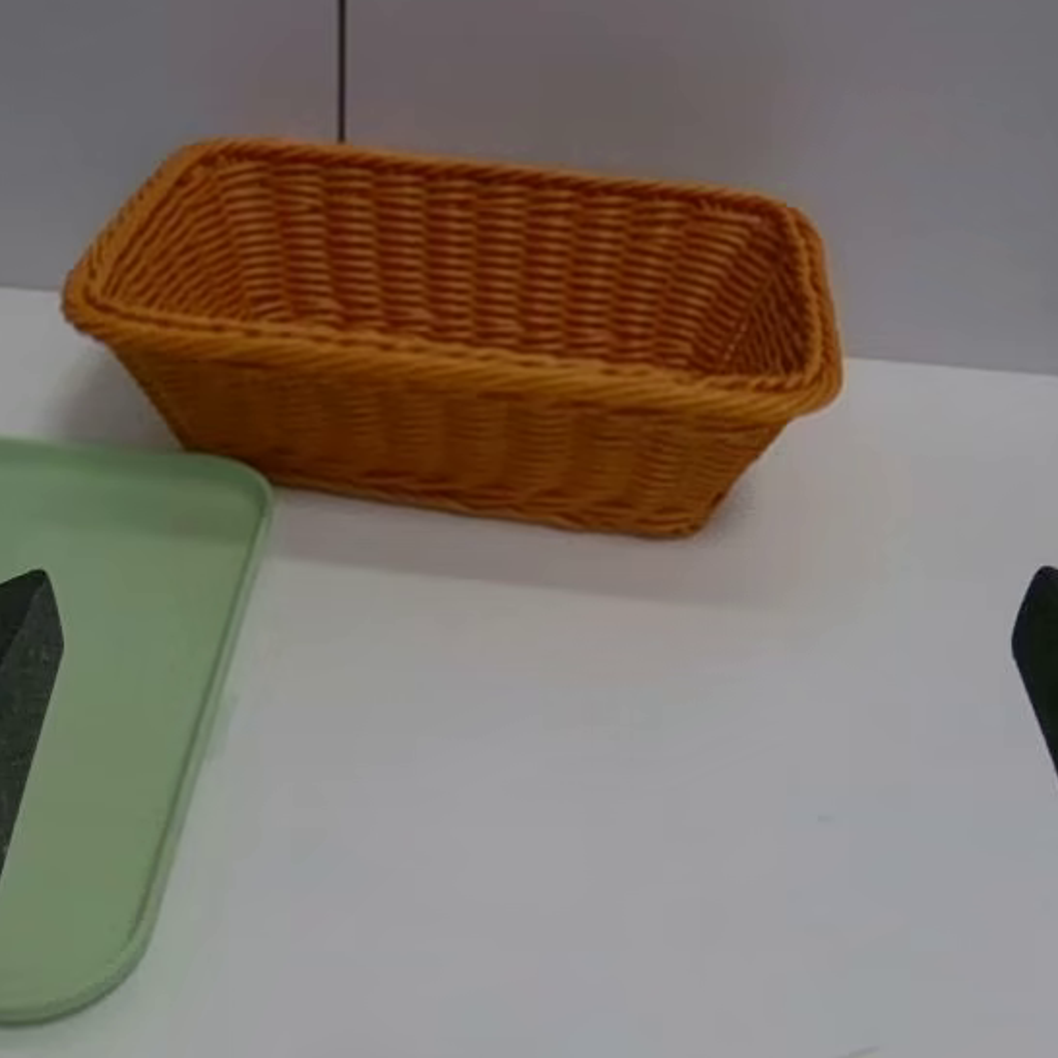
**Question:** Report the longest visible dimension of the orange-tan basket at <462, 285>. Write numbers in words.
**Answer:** twenty-nine centimetres

